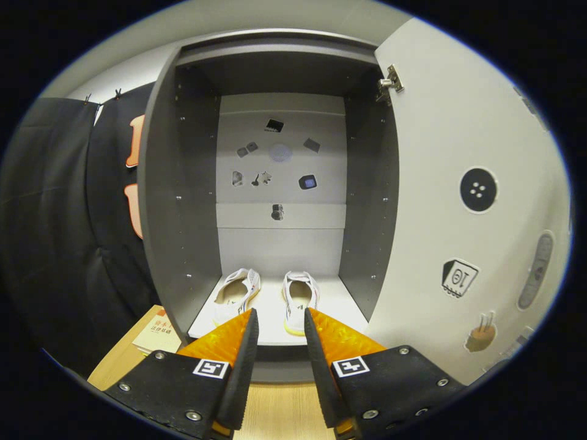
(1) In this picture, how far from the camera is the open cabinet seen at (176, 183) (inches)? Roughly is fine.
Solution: Around 11 in
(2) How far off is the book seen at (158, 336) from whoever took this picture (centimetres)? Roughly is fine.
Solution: Around 40 cm
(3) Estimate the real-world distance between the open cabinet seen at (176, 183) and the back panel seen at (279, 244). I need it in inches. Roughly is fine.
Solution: Around 13 in
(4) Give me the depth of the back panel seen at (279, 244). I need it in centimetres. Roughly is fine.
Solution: Around 54 cm
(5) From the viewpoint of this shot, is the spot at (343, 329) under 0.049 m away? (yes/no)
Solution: No
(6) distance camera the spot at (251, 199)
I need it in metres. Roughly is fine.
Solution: Around 0.51 m
